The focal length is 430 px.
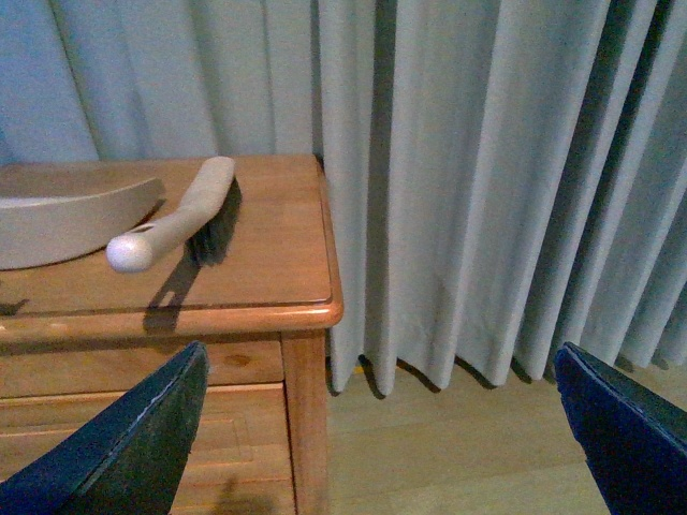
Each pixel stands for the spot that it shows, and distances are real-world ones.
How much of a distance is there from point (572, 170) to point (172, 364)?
2.398ft

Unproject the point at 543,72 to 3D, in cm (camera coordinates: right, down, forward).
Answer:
(29.2, -27.8, 61.8)

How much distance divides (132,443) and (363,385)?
945mm

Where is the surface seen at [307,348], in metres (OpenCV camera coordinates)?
(-0.031, 0.075, 0.377)

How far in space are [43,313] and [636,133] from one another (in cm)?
76.5

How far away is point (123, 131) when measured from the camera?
25.69 inches

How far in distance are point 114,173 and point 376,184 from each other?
399 millimetres

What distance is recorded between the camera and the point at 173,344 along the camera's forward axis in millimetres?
359

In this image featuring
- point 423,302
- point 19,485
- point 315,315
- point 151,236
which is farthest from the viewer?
point 423,302

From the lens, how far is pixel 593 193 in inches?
26.61

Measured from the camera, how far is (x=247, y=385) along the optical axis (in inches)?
15.62

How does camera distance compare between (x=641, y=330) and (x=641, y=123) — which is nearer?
(x=641, y=123)

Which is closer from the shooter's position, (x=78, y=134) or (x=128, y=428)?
(x=128, y=428)

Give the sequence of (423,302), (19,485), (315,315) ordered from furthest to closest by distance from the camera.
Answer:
1. (423,302)
2. (315,315)
3. (19,485)

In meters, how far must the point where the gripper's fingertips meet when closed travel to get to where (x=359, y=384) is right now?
0.918

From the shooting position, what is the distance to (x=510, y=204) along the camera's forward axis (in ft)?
2.422

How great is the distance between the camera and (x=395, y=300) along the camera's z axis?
0.798 m

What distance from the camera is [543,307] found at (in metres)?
0.826

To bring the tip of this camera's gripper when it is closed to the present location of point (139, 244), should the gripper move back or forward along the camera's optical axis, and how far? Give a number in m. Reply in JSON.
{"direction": "forward", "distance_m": 0.131}

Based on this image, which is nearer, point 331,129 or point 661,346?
point 331,129

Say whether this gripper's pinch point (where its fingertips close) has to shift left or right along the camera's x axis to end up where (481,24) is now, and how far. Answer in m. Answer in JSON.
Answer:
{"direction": "right", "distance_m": 0.183}

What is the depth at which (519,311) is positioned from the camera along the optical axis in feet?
2.684

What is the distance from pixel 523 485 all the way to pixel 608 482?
821 millimetres

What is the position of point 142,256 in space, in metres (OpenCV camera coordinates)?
(-0.109, -0.003, 0.232)

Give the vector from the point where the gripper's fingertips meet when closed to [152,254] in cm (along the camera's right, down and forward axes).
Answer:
(-11.5, -2.7, 13.9)

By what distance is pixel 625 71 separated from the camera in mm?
573

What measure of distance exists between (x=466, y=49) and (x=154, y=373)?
26.01 inches
